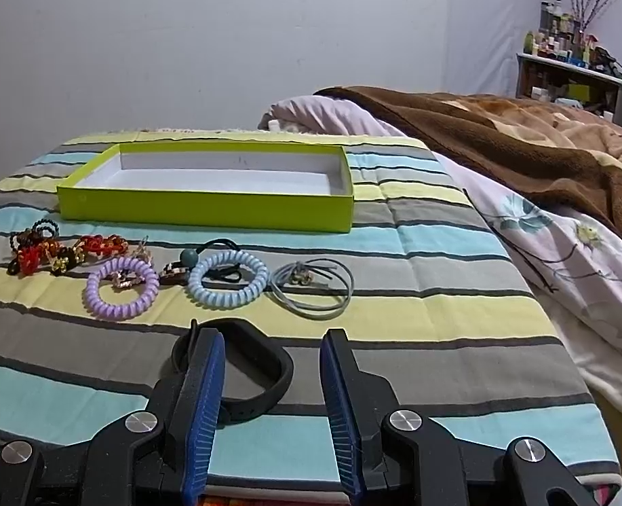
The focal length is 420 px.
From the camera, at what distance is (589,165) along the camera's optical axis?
0.660 m

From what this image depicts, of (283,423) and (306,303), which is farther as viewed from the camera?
(306,303)

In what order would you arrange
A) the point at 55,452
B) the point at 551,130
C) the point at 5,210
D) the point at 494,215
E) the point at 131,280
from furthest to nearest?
the point at 551,130
the point at 494,215
the point at 5,210
the point at 131,280
the point at 55,452

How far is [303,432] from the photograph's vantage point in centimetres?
18.2

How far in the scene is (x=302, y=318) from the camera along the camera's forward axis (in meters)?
0.258

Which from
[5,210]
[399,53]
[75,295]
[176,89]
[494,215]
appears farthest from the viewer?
[399,53]

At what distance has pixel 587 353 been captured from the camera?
1.342 feet

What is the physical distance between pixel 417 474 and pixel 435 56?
211.1 centimetres

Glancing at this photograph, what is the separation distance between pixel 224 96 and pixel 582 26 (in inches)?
90.14

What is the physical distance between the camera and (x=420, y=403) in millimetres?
201

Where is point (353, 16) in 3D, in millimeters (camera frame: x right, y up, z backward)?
(197, 980, -1544)

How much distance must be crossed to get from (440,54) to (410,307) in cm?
195.5

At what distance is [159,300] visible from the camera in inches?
10.37

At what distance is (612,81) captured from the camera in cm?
167.5

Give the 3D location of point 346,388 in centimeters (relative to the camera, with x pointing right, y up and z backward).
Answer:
(0.9, -3.1, -9.3)

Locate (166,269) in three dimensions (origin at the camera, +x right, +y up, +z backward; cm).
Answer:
(-10.0, -1.2, -28.0)

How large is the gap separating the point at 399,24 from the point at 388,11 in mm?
86

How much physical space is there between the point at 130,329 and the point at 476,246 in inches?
11.13

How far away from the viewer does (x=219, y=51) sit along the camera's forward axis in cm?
138.0

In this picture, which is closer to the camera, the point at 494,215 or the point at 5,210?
the point at 5,210

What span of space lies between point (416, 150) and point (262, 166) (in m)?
0.237

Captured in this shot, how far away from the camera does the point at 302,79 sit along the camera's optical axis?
1.581 m

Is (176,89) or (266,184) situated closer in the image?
(266,184)
